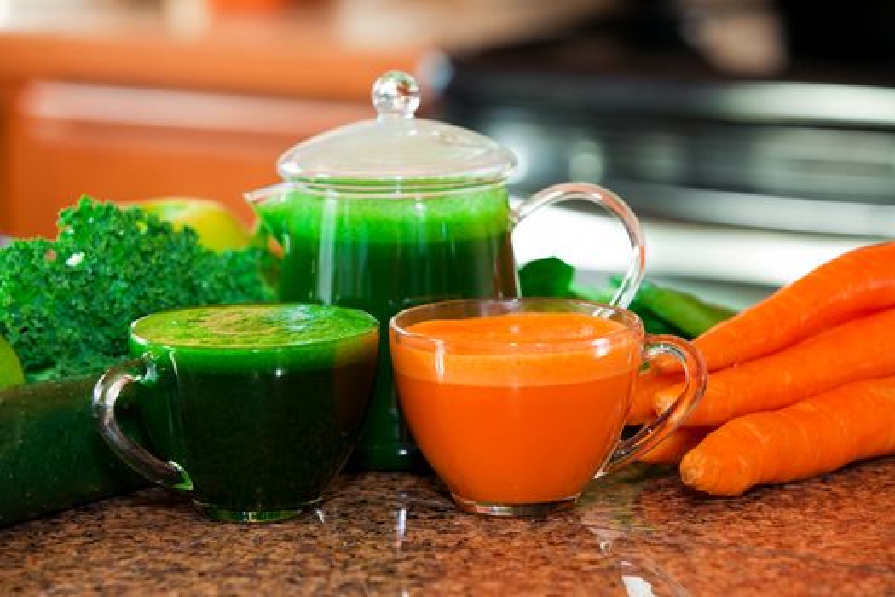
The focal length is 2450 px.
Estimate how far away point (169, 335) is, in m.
0.934
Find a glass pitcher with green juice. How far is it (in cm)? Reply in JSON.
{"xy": [406, 229], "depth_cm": 100.1}
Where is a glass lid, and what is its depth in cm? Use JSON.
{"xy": [398, 147], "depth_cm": 100.8}
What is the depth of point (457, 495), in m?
0.957
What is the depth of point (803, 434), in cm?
98.6
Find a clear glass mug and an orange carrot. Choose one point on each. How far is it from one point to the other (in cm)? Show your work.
Clear glass mug: at (529, 394), depth: about 91.7 cm
Orange carrot: at (675, 446), depth: about 99.8 cm
Offset across the image: about 6.7 cm
Depth offset = 99.8 - 91.7 = 8.1 cm
Straight-line distance = sqrt(offset across the image^2 + depth offset^2) = sqrt(6.7^2 + 8.1^2) = 10.5 cm
